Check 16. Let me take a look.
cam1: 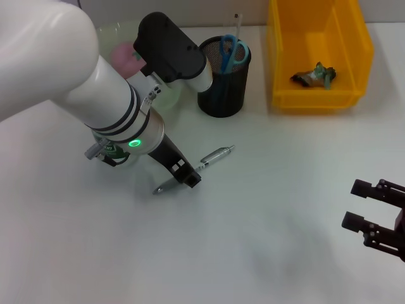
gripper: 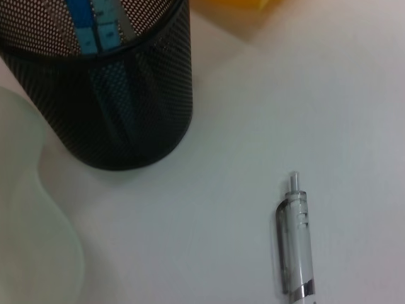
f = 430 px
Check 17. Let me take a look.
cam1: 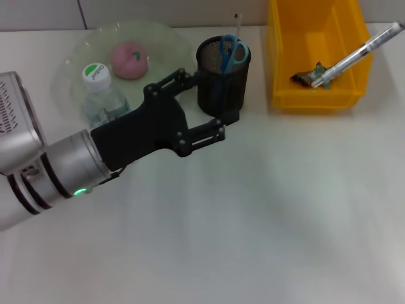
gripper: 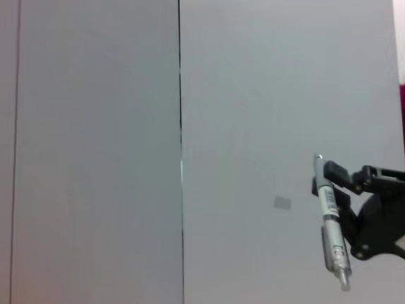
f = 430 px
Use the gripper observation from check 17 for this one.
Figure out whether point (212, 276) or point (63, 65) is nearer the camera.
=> Point (63, 65) sits closer.
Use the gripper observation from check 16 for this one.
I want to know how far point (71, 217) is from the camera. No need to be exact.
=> Roughly 9 inches from the viewpoint.
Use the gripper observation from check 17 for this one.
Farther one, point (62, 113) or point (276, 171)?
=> I think point (276, 171).
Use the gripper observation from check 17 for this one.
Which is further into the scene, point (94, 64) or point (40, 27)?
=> Point (94, 64) is further.
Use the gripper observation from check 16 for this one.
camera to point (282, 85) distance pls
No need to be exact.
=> The depth is 10 inches.
